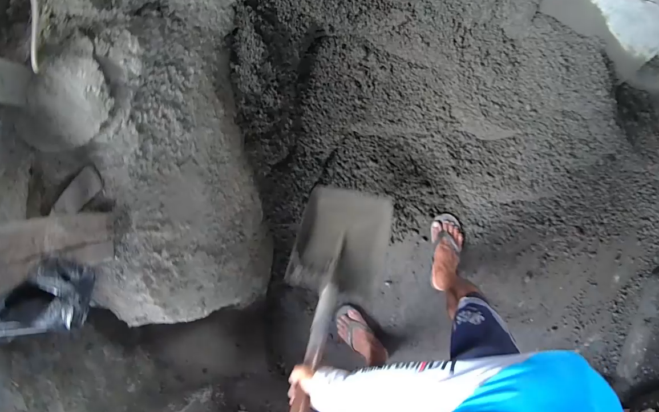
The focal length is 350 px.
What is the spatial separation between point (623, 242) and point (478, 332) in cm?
95.0

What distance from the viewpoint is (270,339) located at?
1.266 meters

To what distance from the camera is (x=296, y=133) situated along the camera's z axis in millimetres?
1007

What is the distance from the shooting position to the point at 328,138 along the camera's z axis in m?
1.041

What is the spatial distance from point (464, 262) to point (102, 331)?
1245 millimetres

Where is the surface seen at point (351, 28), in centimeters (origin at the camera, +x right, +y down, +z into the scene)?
(6.0, -48.4, 87.5)

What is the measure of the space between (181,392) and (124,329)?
310mm

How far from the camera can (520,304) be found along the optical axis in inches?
45.57

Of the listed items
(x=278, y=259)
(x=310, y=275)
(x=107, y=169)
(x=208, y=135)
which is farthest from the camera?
(x=278, y=259)

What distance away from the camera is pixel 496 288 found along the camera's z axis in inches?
46.69

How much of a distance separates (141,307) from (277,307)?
65.9cm

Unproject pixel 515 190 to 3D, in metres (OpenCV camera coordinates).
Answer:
(0.583, -0.046, 0.991)

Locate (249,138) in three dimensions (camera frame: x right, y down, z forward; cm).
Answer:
(-21.4, -17.9, 91.1)

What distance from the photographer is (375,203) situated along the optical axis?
3.051ft

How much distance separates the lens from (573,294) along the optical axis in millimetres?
1107

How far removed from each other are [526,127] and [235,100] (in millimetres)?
821

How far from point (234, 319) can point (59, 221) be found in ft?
2.703

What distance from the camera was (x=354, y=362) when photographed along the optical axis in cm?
117.9

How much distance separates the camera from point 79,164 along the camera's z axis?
61.6 cm

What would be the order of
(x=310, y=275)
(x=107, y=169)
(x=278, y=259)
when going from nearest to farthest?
(x=107, y=169) < (x=310, y=275) < (x=278, y=259)

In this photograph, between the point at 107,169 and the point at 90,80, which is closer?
the point at 90,80

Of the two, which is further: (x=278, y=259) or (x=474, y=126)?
(x=278, y=259)

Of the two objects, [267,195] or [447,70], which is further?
[267,195]
